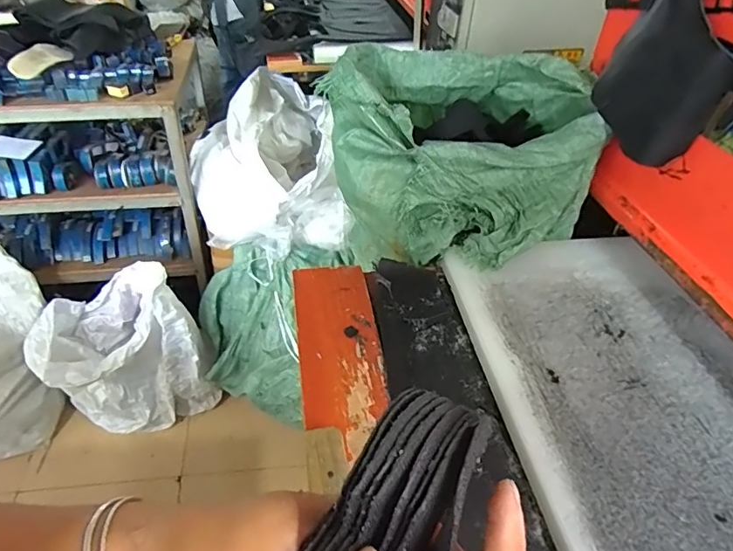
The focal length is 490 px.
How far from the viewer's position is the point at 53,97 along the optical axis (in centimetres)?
120.8

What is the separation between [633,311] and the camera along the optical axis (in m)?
0.721

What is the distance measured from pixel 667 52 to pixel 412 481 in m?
0.659

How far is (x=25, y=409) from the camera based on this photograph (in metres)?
1.482

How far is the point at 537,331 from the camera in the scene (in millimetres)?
681

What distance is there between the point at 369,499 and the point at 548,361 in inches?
18.41

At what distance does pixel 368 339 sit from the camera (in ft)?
2.229

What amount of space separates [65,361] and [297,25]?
4.475ft

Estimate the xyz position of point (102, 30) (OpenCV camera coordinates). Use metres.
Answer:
(-0.732, -0.677, 1.293)

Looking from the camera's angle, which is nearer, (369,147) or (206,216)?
(369,147)

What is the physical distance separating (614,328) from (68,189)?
4.722ft

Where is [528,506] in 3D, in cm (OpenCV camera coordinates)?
(17.0, 24.6, 54.3)

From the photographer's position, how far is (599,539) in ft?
1.601

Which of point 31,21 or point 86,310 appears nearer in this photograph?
point 31,21

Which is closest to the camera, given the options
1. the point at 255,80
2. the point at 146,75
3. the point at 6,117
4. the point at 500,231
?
the point at 500,231

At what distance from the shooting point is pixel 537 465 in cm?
54.1

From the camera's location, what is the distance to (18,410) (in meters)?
1.469

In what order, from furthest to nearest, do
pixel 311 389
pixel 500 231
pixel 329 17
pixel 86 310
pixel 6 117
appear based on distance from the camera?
pixel 329 17, pixel 86 310, pixel 6 117, pixel 500 231, pixel 311 389

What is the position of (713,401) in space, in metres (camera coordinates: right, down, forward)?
(0.407, 0.148, 0.614)

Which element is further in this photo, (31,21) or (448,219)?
(31,21)

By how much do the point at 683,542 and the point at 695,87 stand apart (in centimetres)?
51.2

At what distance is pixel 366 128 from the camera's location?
85.0cm

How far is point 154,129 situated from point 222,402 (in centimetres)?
98.4
